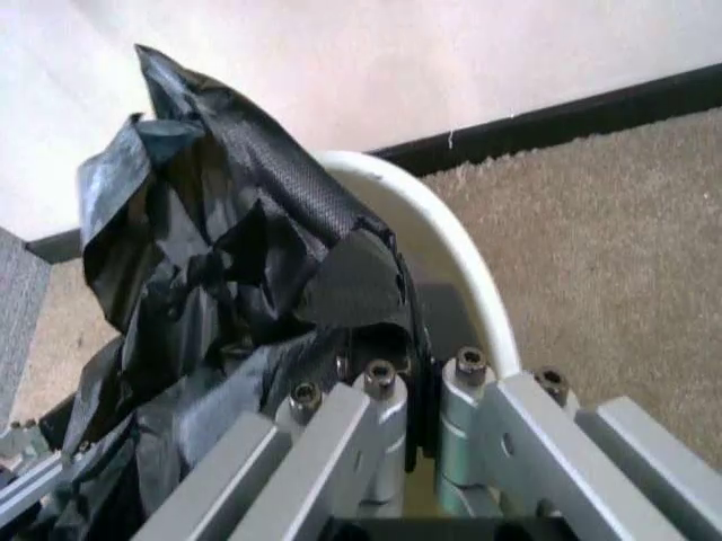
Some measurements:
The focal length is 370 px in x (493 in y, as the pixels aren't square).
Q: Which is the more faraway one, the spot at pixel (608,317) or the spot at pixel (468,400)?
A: the spot at pixel (608,317)
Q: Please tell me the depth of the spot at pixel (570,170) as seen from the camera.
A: 47.9 cm
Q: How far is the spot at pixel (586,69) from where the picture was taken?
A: 41.7 cm
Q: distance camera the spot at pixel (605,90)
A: 43.7 cm
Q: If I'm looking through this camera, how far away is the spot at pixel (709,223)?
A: 41.2 cm
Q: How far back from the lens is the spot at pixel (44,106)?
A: 46.5 cm
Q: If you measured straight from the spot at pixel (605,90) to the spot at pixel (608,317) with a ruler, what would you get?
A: 20.5 cm
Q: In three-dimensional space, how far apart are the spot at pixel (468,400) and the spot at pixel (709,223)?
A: 50.0 cm
